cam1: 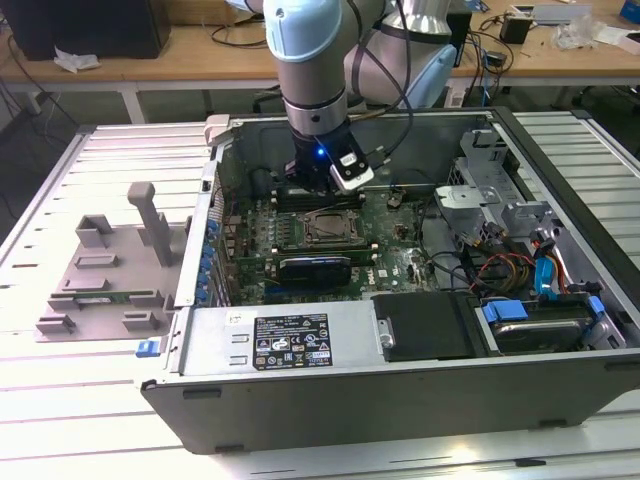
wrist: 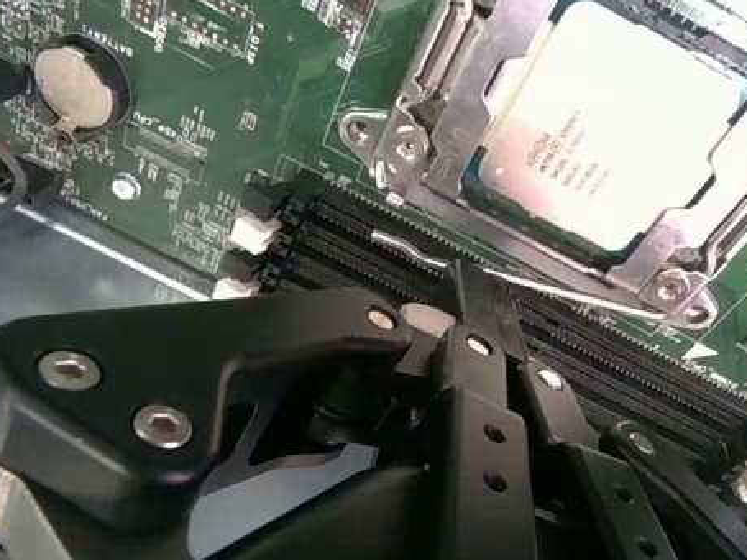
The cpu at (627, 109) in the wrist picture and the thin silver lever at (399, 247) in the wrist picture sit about 0.065 m from each other.
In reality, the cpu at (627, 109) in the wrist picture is 0.044 m wide.
